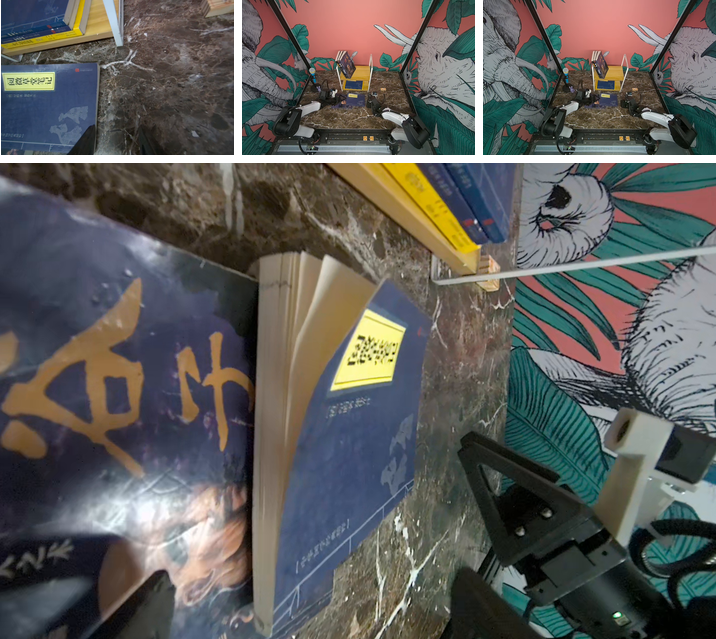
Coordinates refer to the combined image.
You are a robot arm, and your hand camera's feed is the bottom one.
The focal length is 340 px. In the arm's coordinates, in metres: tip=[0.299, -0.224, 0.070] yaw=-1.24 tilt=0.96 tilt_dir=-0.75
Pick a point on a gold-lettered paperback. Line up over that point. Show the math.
Gold-lettered paperback: at (43, 362)
Spot straight below the gripper: (214, 541)
Offset right in the image ≈ -0.048 m
Offset up in the image ≈ 0.059 m
Image right, in the arm's axes = (cos(yaw), sin(yaw)) = (cos(-1.24), sin(-1.24)) = (0.325, -0.946)
Image up, in the arm's axes = (-sin(yaw), cos(yaw)) = (0.946, 0.325)
Move = offset right × image right + offset up × image up = -0.048 × (0.325, -0.946) + 0.059 × (0.946, 0.325) = (0.040, 0.065) m
New position = tip + move = (0.299, -0.224) + (0.040, 0.065) = (0.339, -0.159) m
Length of the move = √(0.040² + 0.065²) = 0.076 m
Lined up before the move (within 0.02 m)? 0.076 ≥ 0.02, so no
